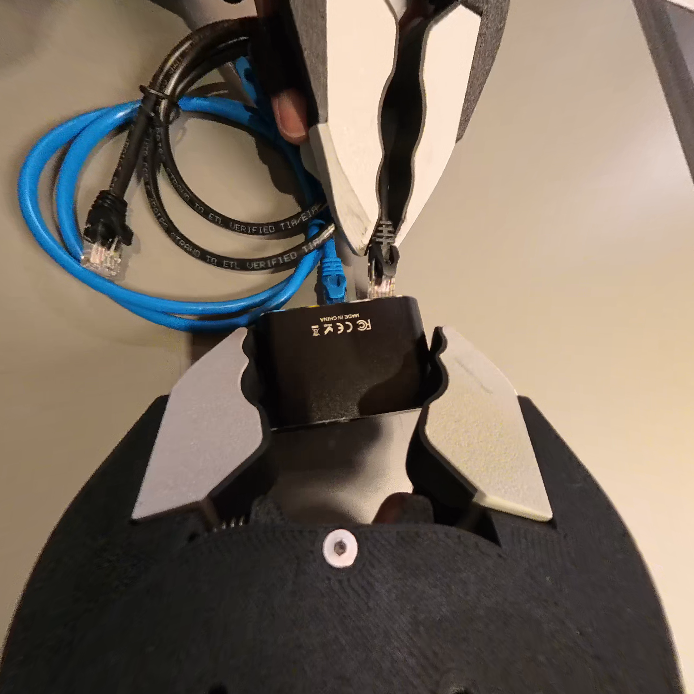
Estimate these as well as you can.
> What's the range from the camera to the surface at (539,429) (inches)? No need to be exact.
3 in
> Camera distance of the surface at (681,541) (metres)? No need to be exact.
0.17 m
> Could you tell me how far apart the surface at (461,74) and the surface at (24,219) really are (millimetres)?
202 mm
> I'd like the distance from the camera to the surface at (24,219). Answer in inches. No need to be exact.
5 in
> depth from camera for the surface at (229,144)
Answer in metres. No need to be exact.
0.16 m
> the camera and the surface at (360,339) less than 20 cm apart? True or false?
true
